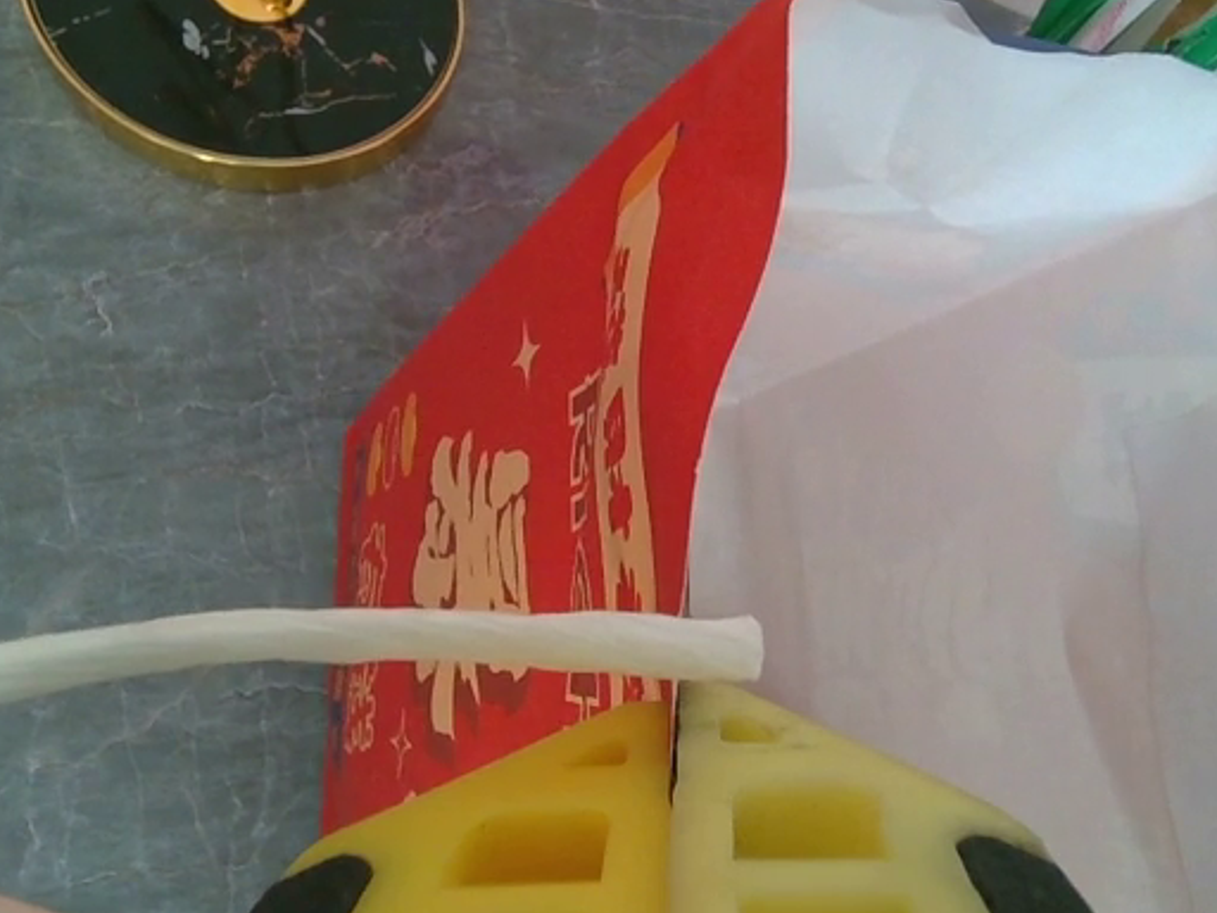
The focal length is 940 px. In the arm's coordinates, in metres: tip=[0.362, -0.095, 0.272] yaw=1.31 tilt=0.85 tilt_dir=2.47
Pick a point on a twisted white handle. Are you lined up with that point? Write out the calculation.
Twisted white handle: pixel (654, 647)
Where the gripper would land, going straight down: (389, 702)
Gap right in the image ≈ -0.007 m (as if seen from straight overhead; perspective puts the point's pixel right of the landing spot)
Gap up in the image ≈ 0.007 m
Image right, in the arm's axes = (cos(yaw), sin(yaw)) = (cos(1.31), sin(1.31)) = (0.258, 0.966)
Image up, in the arm's axes = (-sin(yaw), cos(yaw)) = (-0.966, 0.258)
Move = gap right · image right + gap up · image up = -0.007 · (0.258, 0.966) + 0.007 · (-0.966, 0.258) = (-0.009, -0.005) m
Goal = tip + move = (0.362, -0.095) + (-0.009, -0.005) = (0.353, -0.100) m
Distance to move = √((-0.009)² + (-0.005)²) = 0.010 m
Lined up (within 0.02 m)? 0.010 < 0.02, so yes
